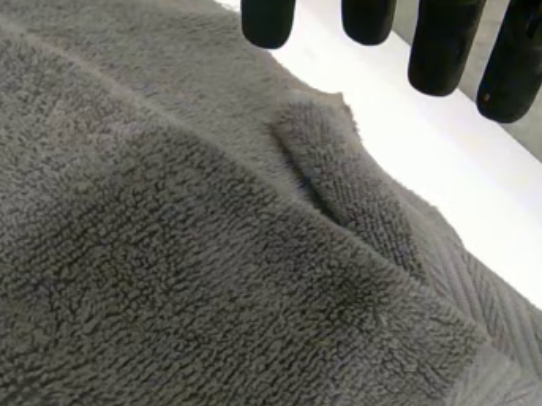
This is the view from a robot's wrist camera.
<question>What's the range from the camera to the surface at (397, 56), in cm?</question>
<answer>The camera sees the surface at (397, 56) at a depth of 63.3cm.</answer>
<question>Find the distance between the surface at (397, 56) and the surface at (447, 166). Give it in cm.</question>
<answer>The vector from the surface at (397, 56) to the surface at (447, 166) has a length of 18.6cm.</answer>
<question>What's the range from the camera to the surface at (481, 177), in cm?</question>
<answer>The picture puts the surface at (481, 177) at a depth of 51.7cm.</answer>
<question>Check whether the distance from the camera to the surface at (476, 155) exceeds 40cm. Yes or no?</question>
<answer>Yes</answer>
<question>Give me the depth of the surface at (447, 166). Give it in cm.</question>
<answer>Relative to the camera, the surface at (447, 166) sits at a depth of 48.9cm.</answer>
